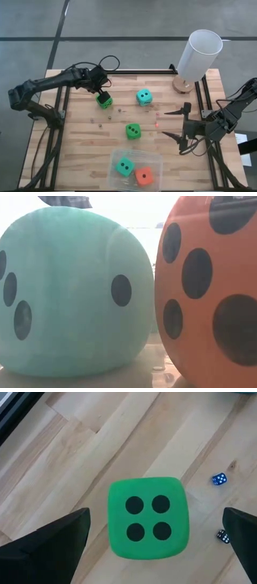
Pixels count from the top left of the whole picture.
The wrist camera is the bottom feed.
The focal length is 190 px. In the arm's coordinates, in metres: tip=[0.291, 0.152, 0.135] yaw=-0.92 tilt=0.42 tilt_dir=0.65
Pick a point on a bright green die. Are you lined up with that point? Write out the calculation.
Bright green die: pixel (148, 517)
Where the gripper would land: (151, 506)
Offset right in the image ≈ -0.003 m
Offset up in the image ≈ -0.010 m
Image right, in the arm's axes = (cos(yaw), sin(yaw)) = (cos(-0.92), sin(-0.92)) = (0.606, -0.796)
Image up, in the arm's axes = (-sin(yaw), cos(yaw)) = (0.796, 0.606)
Move = offset right · image right + offset up · image up = -0.003 · (0.606, -0.796) + (-0.010) · (0.796, 0.606) = (-0.010, -0.004) m
New position = tip + move = (0.291, 0.152) + (-0.010, -0.004) = (0.281, 0.148) m
Length of the move = √((-0.010)² + (-0.004)²) = 0.011 m
Lined up (within 0.02 m)? 0.011 < 0.02, so yes
